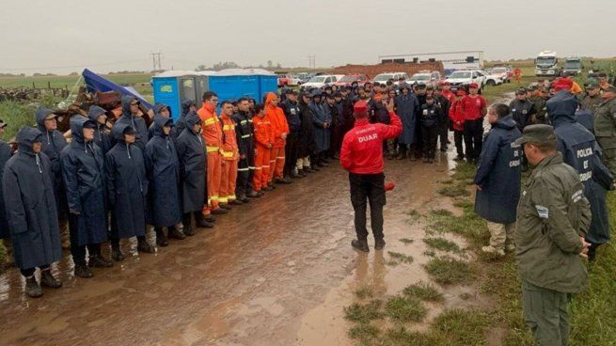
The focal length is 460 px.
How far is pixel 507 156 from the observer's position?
18.1ft

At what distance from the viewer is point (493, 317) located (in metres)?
4.33

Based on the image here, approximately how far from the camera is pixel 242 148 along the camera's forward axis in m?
8.15

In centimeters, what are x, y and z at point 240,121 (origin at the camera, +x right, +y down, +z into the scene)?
(-120, -91, 822)

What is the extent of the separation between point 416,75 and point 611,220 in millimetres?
26098

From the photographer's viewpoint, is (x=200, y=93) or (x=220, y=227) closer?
(x=220, y=227)

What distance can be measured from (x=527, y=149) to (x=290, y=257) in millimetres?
3321

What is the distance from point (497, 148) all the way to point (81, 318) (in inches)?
192

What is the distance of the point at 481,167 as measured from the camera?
5.56 meters

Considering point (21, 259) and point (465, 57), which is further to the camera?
point (465, 57)

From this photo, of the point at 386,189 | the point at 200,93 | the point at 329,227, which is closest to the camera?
the point at 386,189

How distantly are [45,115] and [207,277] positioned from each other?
295 cm

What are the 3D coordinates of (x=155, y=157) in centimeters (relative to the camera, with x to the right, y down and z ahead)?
(-209, -21, 636)

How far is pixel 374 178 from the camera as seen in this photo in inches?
232

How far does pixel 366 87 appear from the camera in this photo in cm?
1294

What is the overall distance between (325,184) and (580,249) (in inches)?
260

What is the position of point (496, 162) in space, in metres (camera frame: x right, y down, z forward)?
(2.26, -0.13, 5.56)

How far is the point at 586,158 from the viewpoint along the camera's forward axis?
181 inches

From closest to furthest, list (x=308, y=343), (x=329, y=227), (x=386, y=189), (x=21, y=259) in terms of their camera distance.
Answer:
(x=308, y=343) < (x=21, y=259) < (x=386, y=189) < (x=329, y=227)

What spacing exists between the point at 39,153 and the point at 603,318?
5939 millimetres

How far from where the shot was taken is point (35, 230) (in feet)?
16.3

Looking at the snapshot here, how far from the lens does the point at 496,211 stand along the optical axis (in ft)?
18.4

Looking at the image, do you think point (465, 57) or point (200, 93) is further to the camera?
point (465, 57)
